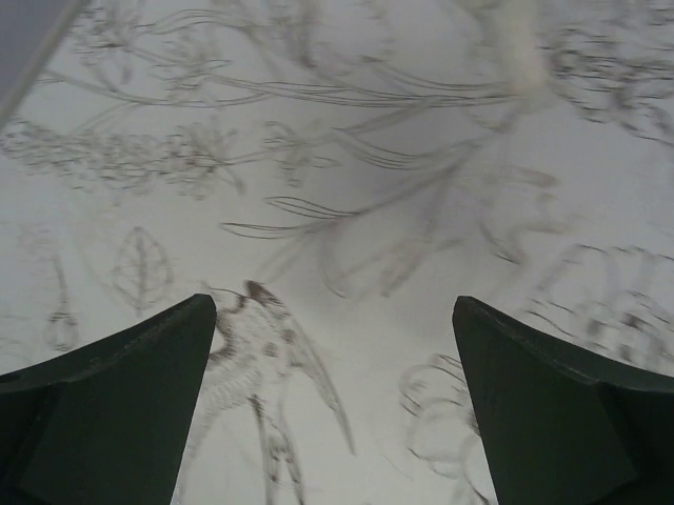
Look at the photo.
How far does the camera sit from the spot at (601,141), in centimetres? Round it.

approximately 22 centimetres

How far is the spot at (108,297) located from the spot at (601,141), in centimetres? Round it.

approximately 29 centimetres

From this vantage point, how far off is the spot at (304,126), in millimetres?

approximately 230 millimetres

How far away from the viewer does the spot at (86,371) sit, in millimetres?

approximately 79 millimetres

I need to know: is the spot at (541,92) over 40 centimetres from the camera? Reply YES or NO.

NO

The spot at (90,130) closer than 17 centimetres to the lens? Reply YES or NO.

NO

